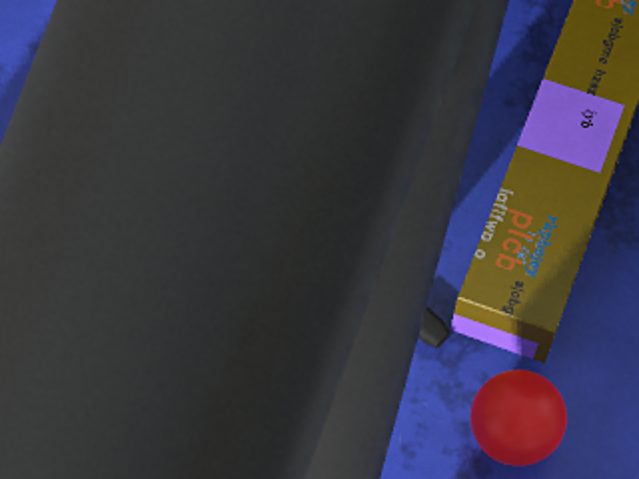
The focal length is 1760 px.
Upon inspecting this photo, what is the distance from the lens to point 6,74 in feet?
2.900

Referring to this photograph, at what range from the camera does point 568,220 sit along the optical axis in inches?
31.93

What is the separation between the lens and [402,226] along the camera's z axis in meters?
0.324

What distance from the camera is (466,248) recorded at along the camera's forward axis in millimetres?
844

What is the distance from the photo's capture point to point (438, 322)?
816mm
